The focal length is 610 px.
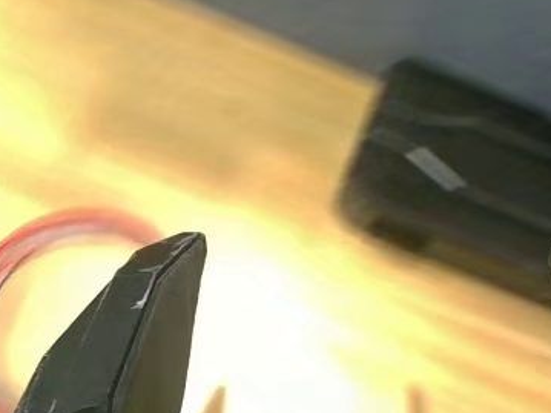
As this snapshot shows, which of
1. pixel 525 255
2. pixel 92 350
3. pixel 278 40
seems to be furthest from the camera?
pixel 278 40

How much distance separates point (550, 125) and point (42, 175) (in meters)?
0.23

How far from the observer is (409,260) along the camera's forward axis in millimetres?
273

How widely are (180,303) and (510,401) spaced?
19.4cm

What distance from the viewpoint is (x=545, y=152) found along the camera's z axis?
0.26m

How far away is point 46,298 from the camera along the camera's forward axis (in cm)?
25.5

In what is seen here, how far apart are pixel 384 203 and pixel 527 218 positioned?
0.06 meters

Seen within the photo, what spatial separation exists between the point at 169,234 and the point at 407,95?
4.71 inches

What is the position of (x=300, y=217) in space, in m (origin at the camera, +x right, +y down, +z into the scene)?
(0.011, 0.005, 0.277)

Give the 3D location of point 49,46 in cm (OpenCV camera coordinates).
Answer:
(-10.6, -7.5, 29.9)

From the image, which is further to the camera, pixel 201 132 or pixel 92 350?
pixel 201 132

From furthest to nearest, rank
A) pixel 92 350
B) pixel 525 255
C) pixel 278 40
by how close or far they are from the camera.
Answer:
pixel 278 40
pixel 525 255
pixel 92 350

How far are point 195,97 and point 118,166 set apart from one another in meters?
0.05

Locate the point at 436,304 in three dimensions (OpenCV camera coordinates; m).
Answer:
(0.072, 0.044, 0.266)

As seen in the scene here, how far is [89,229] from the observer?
267 millimetres

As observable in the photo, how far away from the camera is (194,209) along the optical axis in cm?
27.4

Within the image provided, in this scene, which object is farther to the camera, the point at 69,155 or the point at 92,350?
the point at 69,155

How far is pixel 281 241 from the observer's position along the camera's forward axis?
0.892ft

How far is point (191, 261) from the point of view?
0.12 m

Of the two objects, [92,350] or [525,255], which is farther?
[525,255]

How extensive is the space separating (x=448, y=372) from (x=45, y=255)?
177mm

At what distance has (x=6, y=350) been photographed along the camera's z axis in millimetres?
246

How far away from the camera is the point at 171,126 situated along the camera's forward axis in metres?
0.29
